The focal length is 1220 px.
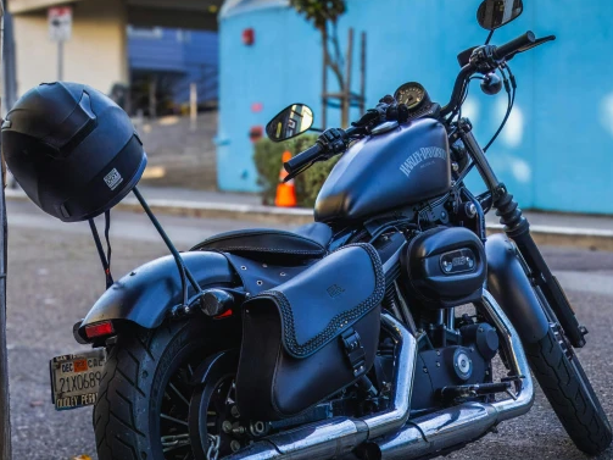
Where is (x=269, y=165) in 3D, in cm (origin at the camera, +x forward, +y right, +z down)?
(1888, -56, -100)

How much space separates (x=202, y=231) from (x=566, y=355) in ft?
34.8

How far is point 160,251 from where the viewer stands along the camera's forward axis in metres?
12.3

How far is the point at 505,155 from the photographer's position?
17621 mm

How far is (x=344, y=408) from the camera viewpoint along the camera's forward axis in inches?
141

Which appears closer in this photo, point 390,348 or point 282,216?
point 390,348

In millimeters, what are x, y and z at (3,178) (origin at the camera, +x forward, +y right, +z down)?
(3205, -793, -134)

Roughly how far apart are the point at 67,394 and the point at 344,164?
1151mm

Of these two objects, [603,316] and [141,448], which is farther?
[603,316]

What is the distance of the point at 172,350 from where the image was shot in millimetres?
3219

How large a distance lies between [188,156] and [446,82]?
38.5 feet

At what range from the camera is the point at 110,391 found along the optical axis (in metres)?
3.15

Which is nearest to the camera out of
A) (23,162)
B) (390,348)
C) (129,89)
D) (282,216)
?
(23,162)

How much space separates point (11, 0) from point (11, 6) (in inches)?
12.3

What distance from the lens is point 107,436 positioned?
312 centimetres

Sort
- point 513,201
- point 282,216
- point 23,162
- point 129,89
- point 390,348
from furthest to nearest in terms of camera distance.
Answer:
1. point 129,89
2. point 282,216
3. point 513,201
4. point 390,348
5. point 23,162

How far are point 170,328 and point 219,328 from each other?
0.62 ft

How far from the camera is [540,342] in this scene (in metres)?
4.40

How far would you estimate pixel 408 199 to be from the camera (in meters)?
3.88

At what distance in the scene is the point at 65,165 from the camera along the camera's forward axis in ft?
10.0

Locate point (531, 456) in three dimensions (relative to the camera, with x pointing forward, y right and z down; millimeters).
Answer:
(4664, 868, 873)

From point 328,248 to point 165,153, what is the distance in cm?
2649

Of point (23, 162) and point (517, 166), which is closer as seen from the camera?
point (23, 162)
